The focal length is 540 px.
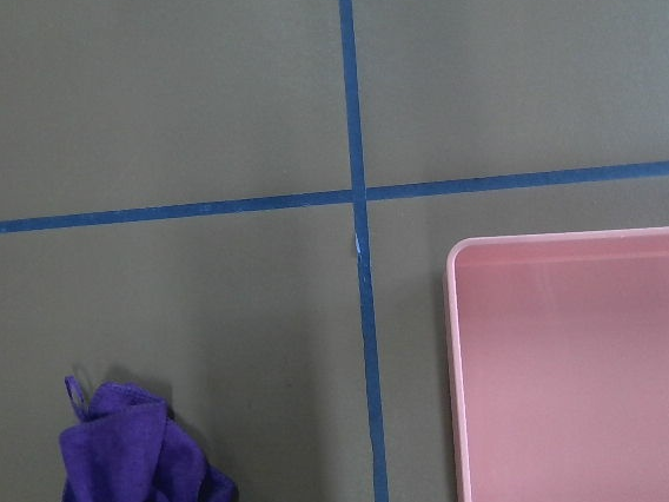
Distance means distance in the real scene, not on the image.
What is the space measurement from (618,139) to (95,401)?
43.2 cm

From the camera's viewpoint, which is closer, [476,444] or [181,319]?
[476,444]

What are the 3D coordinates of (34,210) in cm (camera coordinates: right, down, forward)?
(-24.5, -3.3, 43.8)

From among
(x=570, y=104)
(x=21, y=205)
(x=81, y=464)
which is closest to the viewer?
(x=81, y=464)

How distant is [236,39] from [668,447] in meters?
0.44

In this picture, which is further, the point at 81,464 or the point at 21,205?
the point at 21,205

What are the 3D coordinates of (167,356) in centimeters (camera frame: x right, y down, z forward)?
(-13.0, 8.2, 42.2)

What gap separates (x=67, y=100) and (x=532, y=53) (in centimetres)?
37.2

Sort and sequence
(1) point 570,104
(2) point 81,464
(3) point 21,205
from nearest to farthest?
1. (2) point 81,464
2. (1) point 570,104
3. (3) point 21,205

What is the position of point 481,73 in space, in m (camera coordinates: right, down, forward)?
(0.112, -0.135, 0.416)

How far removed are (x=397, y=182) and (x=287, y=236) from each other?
3.68 inches

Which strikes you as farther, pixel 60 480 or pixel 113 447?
pixel 60 480

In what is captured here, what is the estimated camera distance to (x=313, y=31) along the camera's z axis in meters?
0.43

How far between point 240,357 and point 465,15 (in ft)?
1.03

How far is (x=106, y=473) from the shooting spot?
1.247 feet

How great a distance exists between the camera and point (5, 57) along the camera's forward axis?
1.475ft

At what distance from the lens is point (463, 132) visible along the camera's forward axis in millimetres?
414

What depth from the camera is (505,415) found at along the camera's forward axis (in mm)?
394

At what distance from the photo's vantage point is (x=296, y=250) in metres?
0.42

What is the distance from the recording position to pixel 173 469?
397mm

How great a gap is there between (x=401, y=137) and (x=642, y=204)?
0.18m

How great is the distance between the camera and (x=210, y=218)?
16.75 inches

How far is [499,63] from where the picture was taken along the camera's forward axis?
0.42 meters
